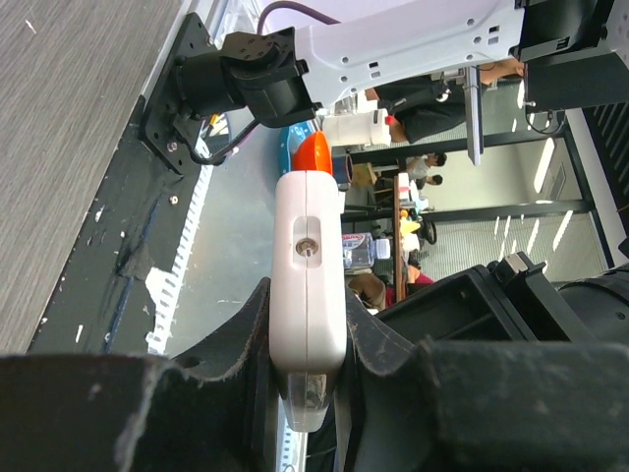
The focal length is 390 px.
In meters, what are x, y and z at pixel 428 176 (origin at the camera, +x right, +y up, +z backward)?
(1.254, 0.678, -4.252)

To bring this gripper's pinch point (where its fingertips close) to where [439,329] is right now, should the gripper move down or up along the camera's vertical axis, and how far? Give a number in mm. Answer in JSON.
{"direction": "down", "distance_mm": 24}

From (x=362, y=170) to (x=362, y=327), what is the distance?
13.705ft

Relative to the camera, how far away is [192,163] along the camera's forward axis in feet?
1.404

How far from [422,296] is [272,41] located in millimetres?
293

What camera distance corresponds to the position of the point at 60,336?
0.882 feet

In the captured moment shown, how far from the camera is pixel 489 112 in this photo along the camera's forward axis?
409.6cm

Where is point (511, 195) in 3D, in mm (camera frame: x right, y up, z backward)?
(2076, 453, -4057)

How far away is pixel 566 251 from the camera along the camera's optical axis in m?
3.857

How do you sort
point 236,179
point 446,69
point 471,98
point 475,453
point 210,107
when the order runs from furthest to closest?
point 471,98 > point 236,179 > point 210,107 > point 446,69 > point 475,453

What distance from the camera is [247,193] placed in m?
0.568

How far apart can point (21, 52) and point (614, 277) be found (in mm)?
383

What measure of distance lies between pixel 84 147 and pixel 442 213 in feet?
13.686

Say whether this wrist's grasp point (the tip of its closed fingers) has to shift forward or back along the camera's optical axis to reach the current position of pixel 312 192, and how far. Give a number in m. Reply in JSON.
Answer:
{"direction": "back", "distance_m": 0.052}

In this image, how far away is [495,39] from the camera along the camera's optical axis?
33.2 centimetres

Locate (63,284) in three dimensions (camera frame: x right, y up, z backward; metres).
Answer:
(-0.181, -0.034, -0.275)

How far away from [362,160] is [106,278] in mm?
3957

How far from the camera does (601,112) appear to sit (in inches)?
154.10

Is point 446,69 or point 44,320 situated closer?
point 44,320

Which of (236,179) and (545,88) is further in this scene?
(545,88)

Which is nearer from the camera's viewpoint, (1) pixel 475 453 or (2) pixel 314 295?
(1) pixel 475 453

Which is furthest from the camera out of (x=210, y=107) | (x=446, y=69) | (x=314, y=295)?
(x=210, y=107)

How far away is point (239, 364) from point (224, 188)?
45.4 centimetres

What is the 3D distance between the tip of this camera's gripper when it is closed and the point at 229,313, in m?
0.363

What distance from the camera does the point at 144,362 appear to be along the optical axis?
3.4 centimetres

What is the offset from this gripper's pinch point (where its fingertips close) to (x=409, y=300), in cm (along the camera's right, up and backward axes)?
(4.8, -1.1, -3.2)

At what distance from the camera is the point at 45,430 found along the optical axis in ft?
0.097
